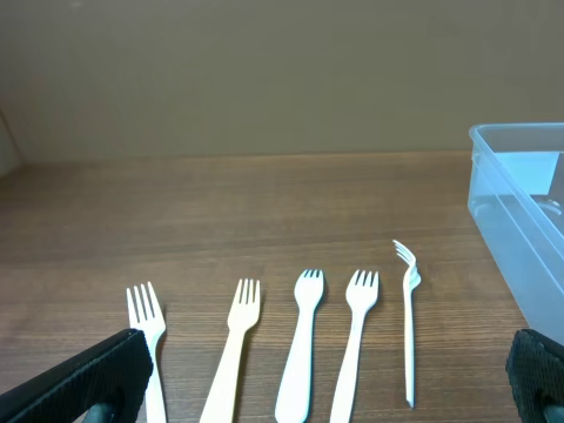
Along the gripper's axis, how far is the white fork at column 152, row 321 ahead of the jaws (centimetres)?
18.0 centimetres
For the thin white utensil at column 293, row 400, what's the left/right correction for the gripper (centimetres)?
2.6 centimetres left
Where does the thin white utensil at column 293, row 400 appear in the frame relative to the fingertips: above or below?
below
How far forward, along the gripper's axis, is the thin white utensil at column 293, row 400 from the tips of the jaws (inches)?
4.2 inches
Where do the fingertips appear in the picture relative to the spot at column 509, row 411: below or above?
above
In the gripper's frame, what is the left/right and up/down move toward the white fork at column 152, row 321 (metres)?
0.154 metres left, 0.155 metres down
